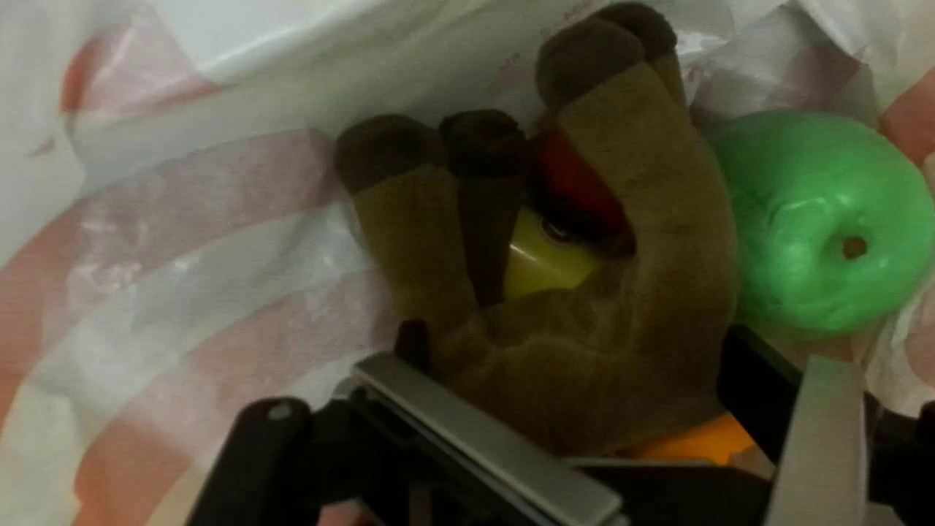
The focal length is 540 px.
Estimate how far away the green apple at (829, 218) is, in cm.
16.3
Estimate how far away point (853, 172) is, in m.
0.150
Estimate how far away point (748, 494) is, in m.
0.087
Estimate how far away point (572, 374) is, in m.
0.140
